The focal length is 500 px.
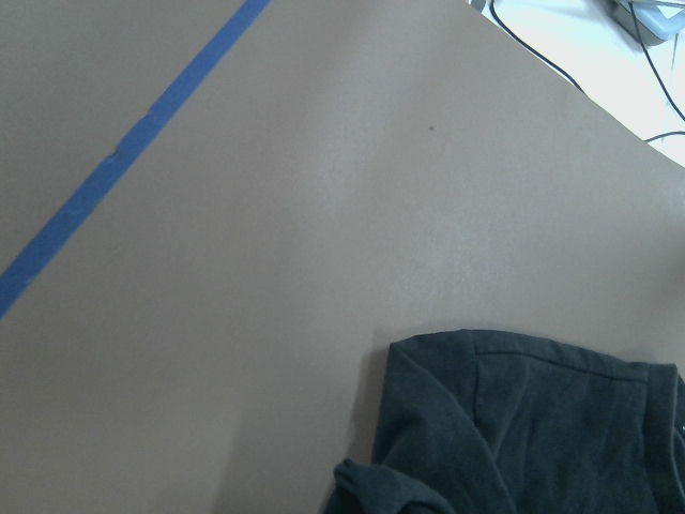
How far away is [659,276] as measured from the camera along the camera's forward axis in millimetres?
331

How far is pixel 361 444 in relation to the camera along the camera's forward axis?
21.8 cm

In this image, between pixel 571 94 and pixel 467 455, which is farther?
pixel 571 94

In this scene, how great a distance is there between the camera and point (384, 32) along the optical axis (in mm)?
303

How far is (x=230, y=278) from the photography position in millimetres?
218

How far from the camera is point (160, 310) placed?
0.663 feet

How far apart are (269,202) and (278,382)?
0.08 metres

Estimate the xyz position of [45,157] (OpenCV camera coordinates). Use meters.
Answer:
(-0.122, -0.042, 0.204)

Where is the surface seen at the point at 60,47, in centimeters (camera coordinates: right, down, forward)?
(-12.6, -9.5, 22.1)

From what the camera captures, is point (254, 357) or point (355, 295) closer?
point (254, 357)

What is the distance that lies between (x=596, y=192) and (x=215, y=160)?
0.820 ft

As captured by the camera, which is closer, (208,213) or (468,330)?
(208,213)

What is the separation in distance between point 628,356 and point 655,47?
0.53 metres

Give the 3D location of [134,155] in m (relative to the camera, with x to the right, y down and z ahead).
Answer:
(-0.092, -0.046, 0.218)

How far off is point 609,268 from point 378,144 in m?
0.17

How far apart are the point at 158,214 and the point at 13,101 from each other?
2.95 inches

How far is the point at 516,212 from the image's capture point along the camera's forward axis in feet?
0.98

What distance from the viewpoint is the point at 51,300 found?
0.617 feet

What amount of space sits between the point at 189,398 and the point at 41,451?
0.170 feet

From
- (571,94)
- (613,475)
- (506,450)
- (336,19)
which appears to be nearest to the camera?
(506,450)

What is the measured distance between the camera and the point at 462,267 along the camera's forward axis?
270 mm

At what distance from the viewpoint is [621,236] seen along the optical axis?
0.33 m

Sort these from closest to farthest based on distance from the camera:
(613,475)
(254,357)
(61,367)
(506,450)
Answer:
(61,367) → (254,357) → (506,450) → (613,475)
